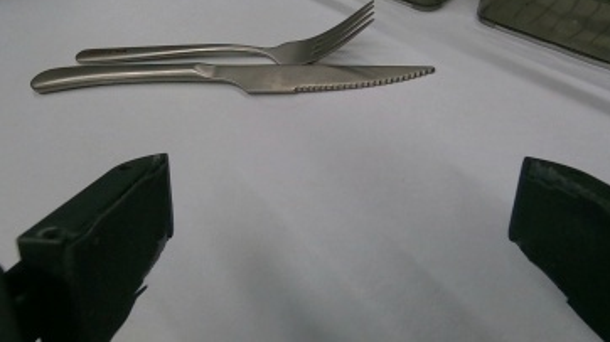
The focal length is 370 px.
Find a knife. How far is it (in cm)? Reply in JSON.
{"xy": [267, 78], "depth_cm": 19.5}
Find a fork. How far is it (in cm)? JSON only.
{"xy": [302, 51], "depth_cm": 20.4}
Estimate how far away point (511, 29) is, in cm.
19.6
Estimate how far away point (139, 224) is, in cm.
7.4
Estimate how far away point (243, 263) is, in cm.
13.5
